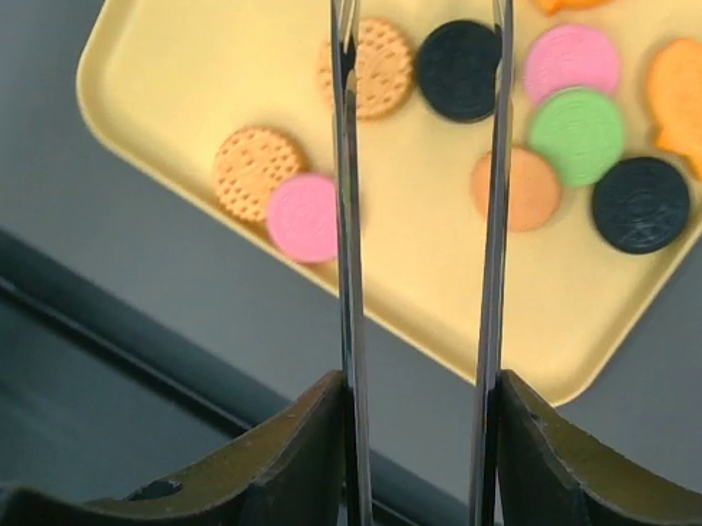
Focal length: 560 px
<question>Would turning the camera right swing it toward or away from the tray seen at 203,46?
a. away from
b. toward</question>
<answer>a.</answer>
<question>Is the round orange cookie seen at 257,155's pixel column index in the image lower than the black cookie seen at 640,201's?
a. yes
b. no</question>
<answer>a.</answer>
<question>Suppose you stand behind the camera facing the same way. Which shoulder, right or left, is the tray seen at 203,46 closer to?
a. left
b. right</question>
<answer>a.</answer>
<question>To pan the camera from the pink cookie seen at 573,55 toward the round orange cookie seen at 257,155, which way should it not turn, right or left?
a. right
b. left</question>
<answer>a.</answer>
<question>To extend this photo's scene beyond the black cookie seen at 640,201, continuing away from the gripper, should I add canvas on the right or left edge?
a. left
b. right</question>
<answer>b.</answer>
